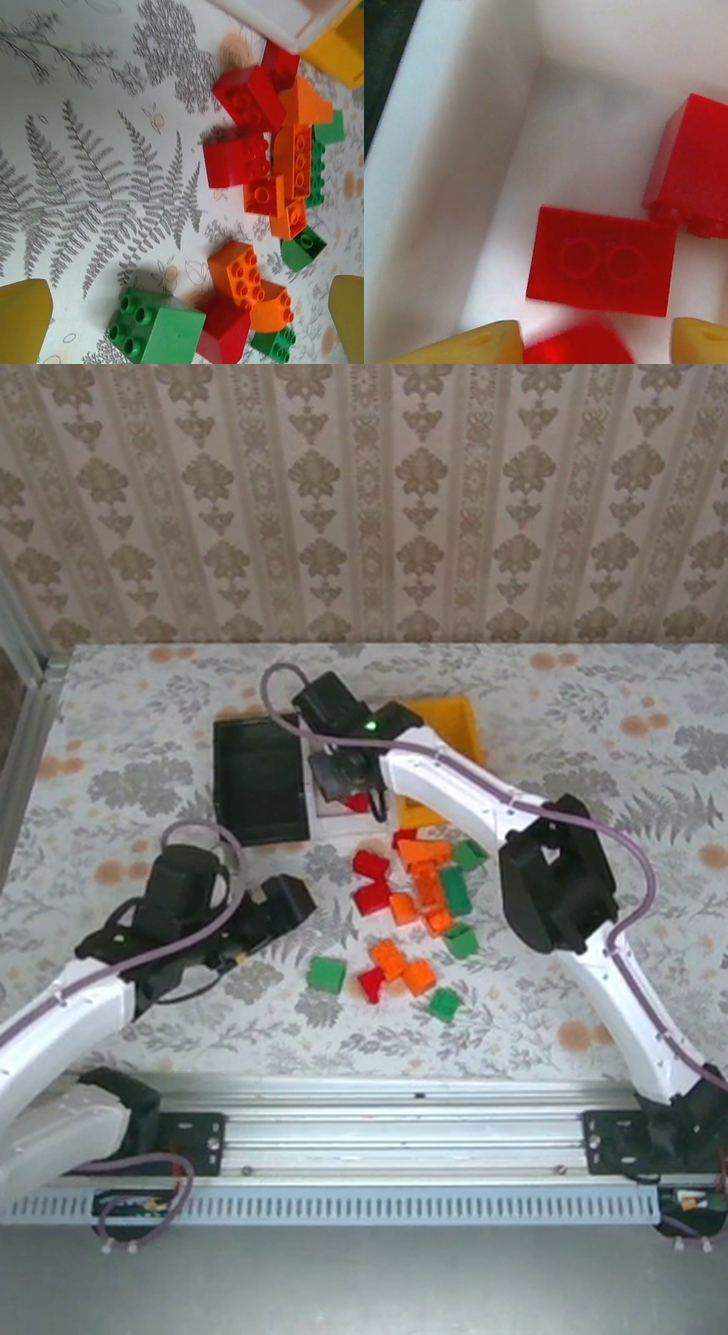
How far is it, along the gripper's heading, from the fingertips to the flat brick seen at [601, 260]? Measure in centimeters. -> 3 cm ahead.
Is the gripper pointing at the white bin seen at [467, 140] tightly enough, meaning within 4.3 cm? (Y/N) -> N
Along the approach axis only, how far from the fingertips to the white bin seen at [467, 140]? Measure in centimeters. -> 2 cm or so.
